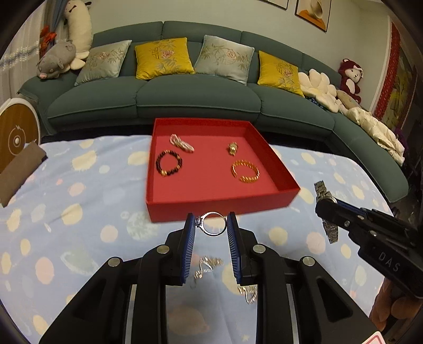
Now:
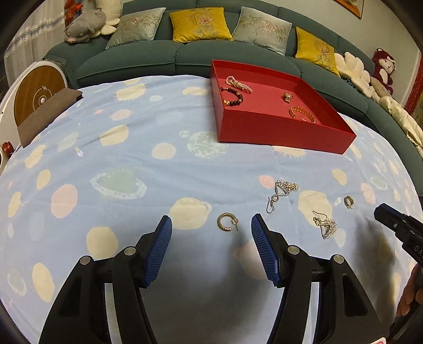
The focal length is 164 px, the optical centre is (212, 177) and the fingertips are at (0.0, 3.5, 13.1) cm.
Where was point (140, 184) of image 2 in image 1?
[94, 263]
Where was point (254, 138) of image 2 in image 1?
[184, 215]
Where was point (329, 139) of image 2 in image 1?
[268, 200]
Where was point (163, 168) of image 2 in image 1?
[109, 250]
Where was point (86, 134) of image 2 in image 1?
[51, 208]
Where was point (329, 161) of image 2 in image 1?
[268, 220]
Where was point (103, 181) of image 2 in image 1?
[69, 259]
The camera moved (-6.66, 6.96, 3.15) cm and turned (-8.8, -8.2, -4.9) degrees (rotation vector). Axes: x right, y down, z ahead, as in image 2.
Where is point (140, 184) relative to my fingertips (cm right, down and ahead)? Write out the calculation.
In image 1: (94, 263)
Lens distortion: too large to triangulate
Depth by eye ≈ 16.1 cm
Right of the camera ≈ -7.5 cm
Down from the camera ≈ 0.7 cm
From the fingertips = (right, down, depth) − fingertips = (-7.5, 0.7, 16.1) − (0.0, 3.5, 13.1) = (-7.5, -2.8, 3.0) cm
Between the fingers? no
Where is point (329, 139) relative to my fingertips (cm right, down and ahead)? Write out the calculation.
In image 1: (268, 200)
Lens distortion: too large to triangulate
Depth by eye ≈ 20.2 cm
Right of the camera ≈ 18.2 cm
Down from the camera ≈ -6.0 cm
From the fingertips = (right, down, depth) − fingertips = (18.2, -6.0, 20.2) − (0.0, 3.5, 13.1) = (18.2, -9.5, 7.1) cm
Between the fingers? no
